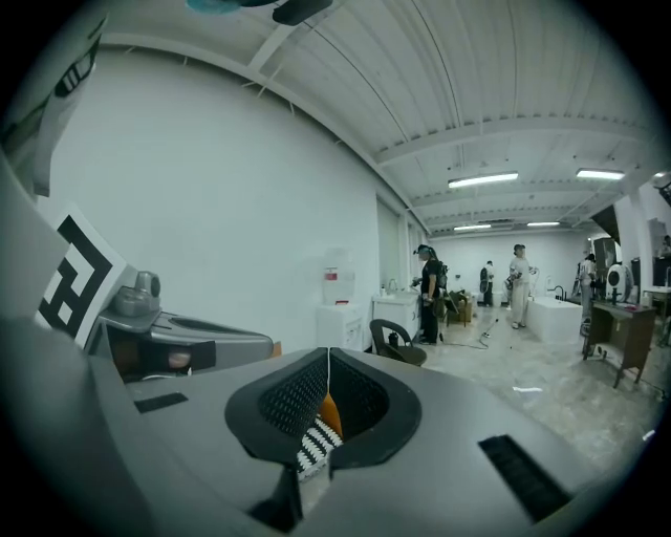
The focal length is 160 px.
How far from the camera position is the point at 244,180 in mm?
921

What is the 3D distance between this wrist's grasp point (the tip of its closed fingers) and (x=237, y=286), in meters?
0.98

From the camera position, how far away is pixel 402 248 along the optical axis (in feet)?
12.06

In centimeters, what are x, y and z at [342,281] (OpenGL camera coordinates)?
(7.2, -10.3, -123.9)

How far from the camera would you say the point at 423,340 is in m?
2.26

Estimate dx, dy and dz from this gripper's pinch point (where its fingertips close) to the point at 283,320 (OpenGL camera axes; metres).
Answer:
(-0.359, -0.331, -1.007)

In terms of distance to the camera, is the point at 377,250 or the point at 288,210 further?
the point at 377,250

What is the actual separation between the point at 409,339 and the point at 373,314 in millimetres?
747

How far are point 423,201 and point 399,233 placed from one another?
38.73 inches

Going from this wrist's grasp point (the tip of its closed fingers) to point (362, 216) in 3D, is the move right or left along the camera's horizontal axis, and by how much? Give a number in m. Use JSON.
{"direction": "right", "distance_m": 0.391}

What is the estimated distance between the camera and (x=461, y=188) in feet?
9.17

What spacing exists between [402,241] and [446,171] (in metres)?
1.84

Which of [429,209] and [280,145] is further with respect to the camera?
[429,209]

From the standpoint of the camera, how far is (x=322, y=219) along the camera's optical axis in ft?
4.79

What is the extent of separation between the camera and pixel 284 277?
1145mm

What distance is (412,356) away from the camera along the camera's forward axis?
117.8 centimetres

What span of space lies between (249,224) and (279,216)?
0.820 feet

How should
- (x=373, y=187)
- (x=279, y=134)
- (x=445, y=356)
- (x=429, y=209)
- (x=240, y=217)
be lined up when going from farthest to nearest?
(x=429, y=209), (x=373, y=187), (x=445, y=356), (x=279, y=134), (x=240, y=217)

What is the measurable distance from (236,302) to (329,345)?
776 mm

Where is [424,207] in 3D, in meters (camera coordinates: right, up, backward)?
(2.299, 1.555, -3.542)

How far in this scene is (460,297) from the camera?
305.3 cm

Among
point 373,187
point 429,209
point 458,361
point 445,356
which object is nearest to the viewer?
point 458,361

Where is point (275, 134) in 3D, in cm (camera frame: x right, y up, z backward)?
(-49.5, 114.6, -107.3)

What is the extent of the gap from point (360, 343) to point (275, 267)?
93.8cm

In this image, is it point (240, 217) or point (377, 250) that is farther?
point (377, 250)

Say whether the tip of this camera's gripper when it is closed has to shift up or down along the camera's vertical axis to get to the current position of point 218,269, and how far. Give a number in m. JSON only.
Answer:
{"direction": "up", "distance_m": 0.051}

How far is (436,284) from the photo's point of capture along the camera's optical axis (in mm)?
2178
